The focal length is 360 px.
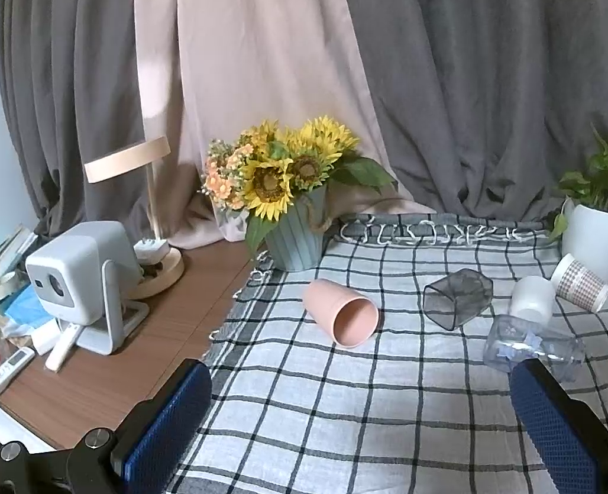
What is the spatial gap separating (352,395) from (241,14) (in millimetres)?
684

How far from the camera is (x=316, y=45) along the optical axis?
1.975ft

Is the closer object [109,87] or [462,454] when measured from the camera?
[462,454]

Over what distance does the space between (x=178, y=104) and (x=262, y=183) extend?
1.257 feet

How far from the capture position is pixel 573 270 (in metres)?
0.450

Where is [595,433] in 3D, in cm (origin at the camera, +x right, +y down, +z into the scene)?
(6.4, 4.3, 5.4)

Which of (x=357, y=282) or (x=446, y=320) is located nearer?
(x=446, y=320)

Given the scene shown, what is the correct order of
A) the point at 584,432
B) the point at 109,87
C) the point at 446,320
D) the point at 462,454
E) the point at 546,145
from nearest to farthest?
the point at 584,432
the point at 462,454
the point at 446,320
the point at 546,145
the point at 109,87

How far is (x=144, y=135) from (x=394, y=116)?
1.934ft

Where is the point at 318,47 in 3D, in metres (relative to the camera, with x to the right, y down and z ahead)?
(0.015, -0.369, 0.602)

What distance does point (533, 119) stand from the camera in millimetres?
517

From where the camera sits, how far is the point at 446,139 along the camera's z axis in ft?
2.035

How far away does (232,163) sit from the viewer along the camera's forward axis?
0.549 meters

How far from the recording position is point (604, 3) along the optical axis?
34.6 centimetres

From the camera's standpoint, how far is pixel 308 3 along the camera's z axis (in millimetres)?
564

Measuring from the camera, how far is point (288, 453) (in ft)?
1.124

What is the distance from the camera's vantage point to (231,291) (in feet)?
2.189

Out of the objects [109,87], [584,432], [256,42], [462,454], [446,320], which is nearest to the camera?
[584,432]

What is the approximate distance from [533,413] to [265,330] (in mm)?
481

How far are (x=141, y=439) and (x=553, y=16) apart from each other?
0.780 meters

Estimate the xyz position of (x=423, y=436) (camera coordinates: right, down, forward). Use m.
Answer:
(0.120, 0.202, 0.332)

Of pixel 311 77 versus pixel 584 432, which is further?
pixel 311 77

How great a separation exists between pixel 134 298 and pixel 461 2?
822mm
